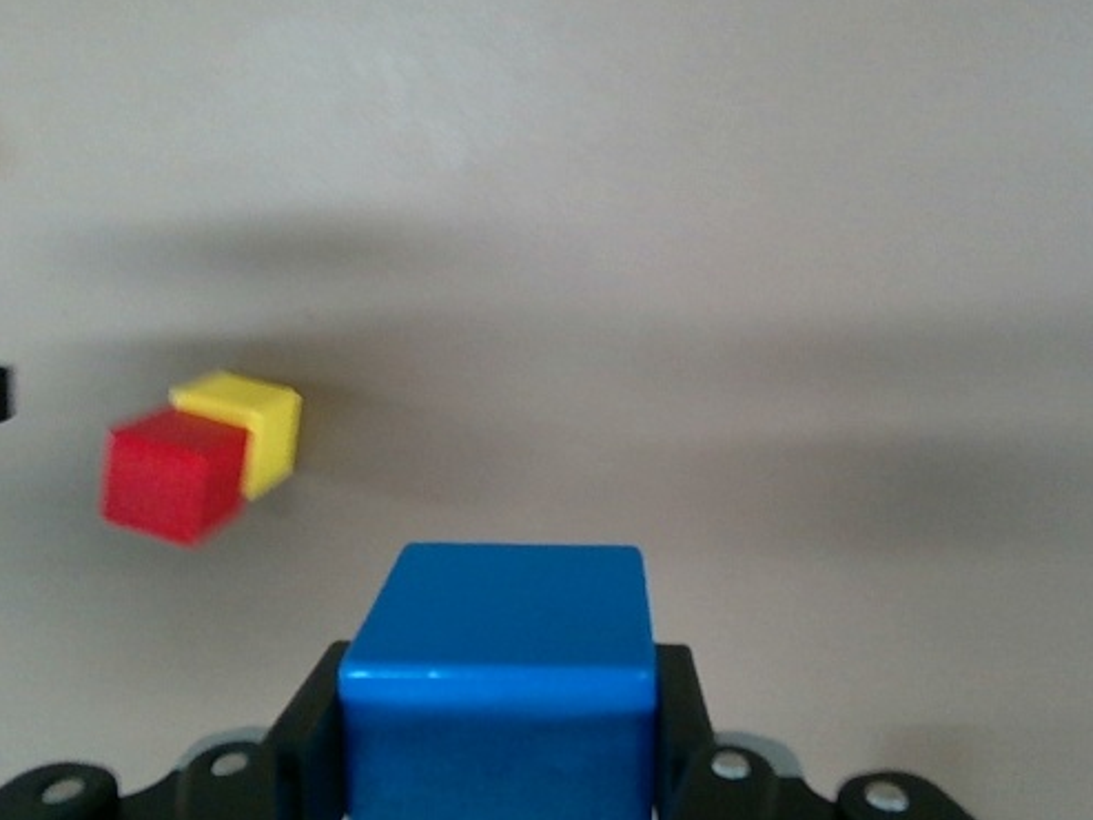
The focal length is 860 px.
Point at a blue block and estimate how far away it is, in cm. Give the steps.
Pixel: (499, 721)
Edge pixels: (344, 725), (655, 725)
Size in the image = 655 − 344 = 311 px
Physical size ≈ 4.7 cm
Distance from the camera = focal length × physical size ÷ size in the image = 860 × 4.7 ÷ 311 = 13.0 cm
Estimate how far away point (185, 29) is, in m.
0.452
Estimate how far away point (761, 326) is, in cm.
44.7
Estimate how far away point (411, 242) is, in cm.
46.1
